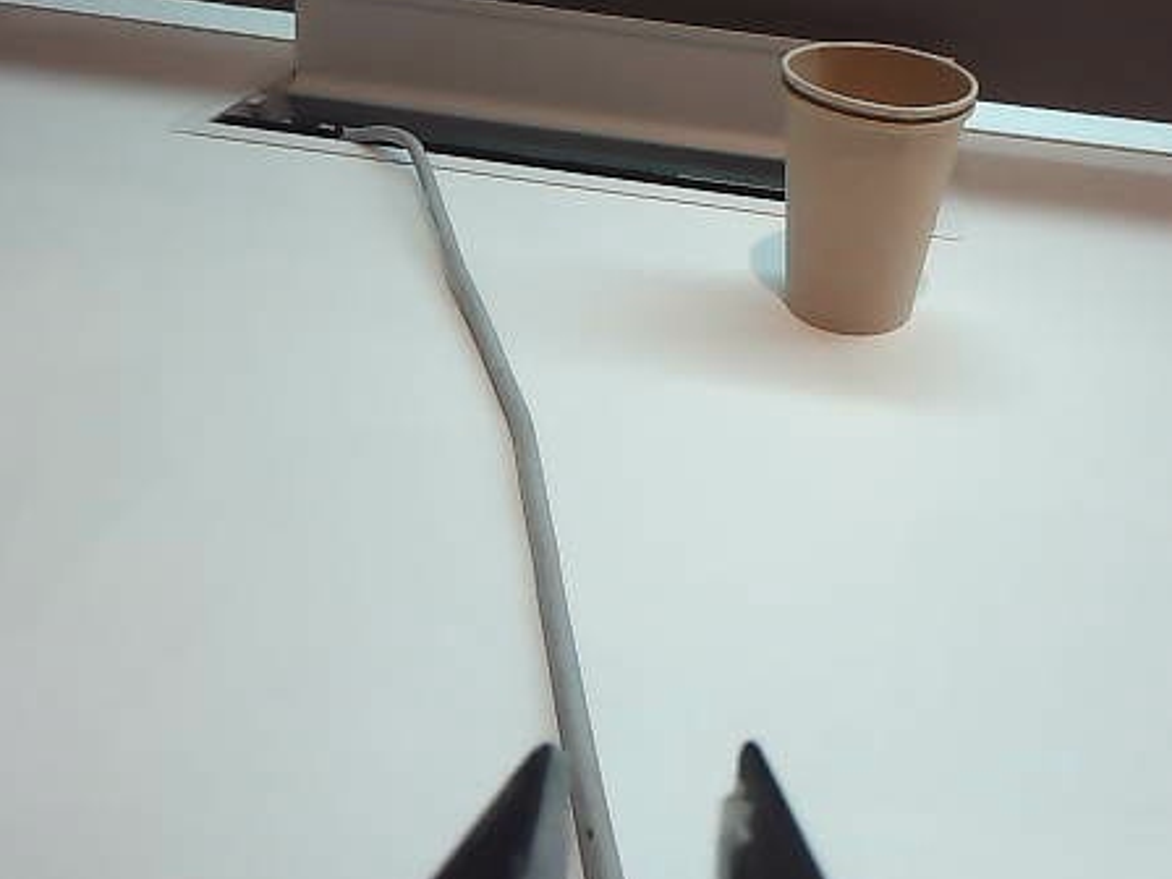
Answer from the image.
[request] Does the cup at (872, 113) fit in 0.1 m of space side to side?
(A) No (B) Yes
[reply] (B) Yes
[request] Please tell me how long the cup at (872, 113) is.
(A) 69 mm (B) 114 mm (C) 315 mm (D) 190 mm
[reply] (B) 114 mm
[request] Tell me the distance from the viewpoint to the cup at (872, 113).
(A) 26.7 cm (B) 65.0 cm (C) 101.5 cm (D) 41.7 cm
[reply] (D) 41.7 cm
